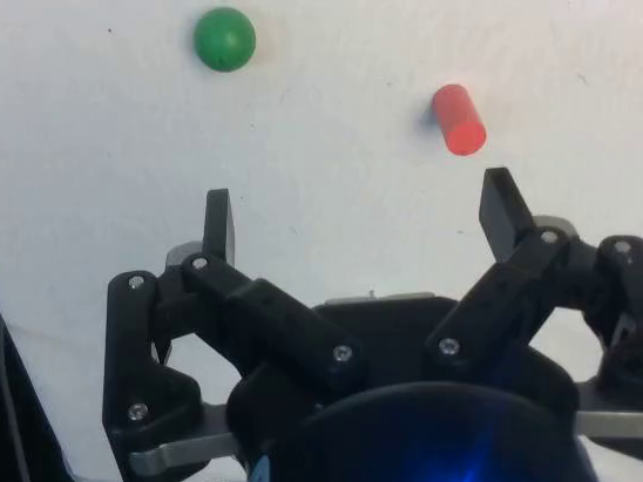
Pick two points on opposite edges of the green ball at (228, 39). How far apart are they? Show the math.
Real size ≈ 4.3 cm
Opposite edges: (194, 39), (255, 39)
Size in the image = 255 - 194 = 61 px
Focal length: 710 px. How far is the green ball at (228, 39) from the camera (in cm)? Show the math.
Depth = focal length × real size / size in the image = 710 × 4.3 / 61 = 50.0 cm
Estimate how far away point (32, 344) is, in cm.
75.3
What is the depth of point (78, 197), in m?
0.627
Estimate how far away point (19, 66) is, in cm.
54.7
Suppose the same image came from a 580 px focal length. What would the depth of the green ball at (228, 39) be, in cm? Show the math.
Depth = focal length × real size / size in the image = 580 × 4.3 / 61 = 40.9 cm
